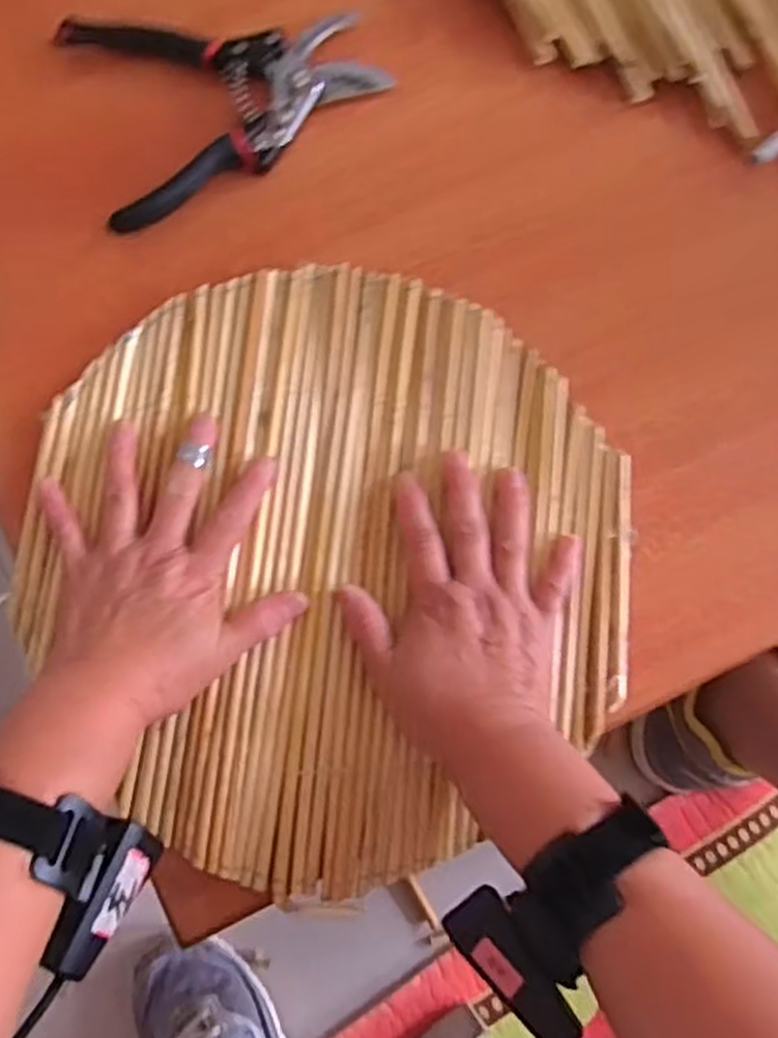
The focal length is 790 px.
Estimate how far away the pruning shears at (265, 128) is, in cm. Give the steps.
Edge pixels: (56, 28), (352, 28)
Real size across the view ≈ 18.3 cm
Apparent size = 352 - 56 = 296 px
Distance = focal length * real size / apparent size = 790 * 18.3 / 296 = 48.8 cm
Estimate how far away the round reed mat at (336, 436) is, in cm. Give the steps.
Edge pixels: (324, 266), (324, 899)
Real size across the view ≈ 36.1 cm
Apparent size = 899 - 266 = 633 px
Distance = focal length * real size / apparent size = 790 * 36.1 / 633 = 45.1 cm
